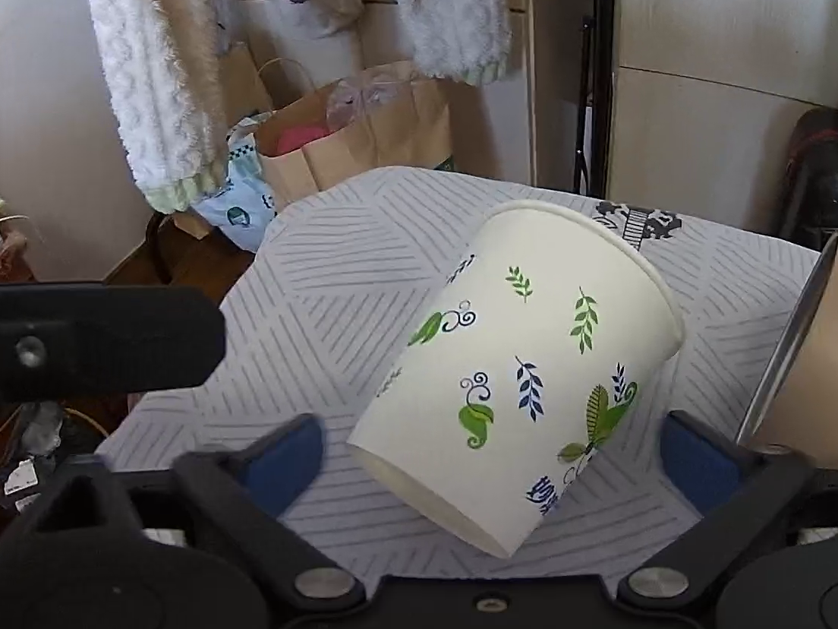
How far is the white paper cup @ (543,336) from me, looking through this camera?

Somewhere near 133 mm.

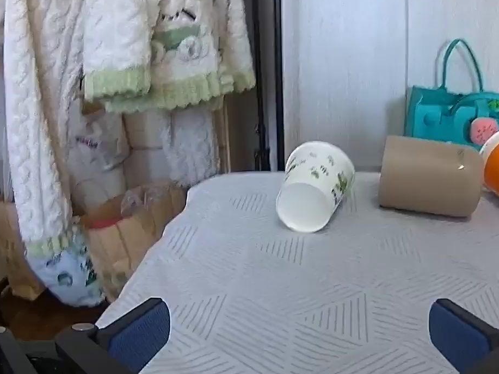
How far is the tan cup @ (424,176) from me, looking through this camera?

Somewhere near 388 mm.

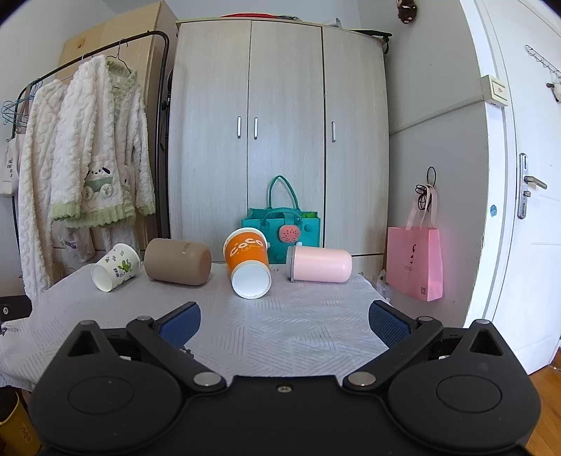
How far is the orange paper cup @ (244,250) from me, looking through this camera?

Somewhere near 419 mm.

